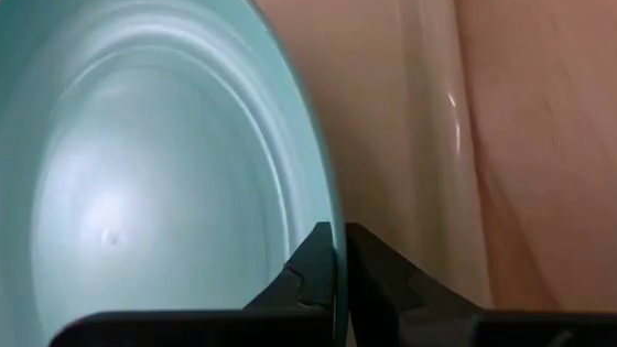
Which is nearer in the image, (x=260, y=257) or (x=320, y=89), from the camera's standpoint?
(x=260, y=257)

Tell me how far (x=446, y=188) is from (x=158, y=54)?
12.3 cm

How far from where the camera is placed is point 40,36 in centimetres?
16.0

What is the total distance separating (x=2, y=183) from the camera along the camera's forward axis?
17.4 cm

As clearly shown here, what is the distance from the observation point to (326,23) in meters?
0.17

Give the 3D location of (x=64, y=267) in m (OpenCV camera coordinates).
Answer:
(-0.111, 0.043, 0.162)

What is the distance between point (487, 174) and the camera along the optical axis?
0.12 meters

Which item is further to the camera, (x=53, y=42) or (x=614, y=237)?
(x=53, y=42)

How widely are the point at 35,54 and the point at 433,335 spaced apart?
0.20m

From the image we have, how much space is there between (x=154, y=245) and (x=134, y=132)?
47 mm

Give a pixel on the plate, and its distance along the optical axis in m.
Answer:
[126, 176], 0.149 m

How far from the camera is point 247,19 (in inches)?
4.44

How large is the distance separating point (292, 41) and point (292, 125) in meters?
0.08

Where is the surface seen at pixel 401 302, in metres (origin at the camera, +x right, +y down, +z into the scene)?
(0.016, 0.022, 0.061)

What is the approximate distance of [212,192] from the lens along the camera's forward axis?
132 mm

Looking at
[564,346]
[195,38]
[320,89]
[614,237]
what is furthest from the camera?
[320,89]

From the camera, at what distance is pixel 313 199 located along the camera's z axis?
10.7 cm

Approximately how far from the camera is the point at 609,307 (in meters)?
0.10
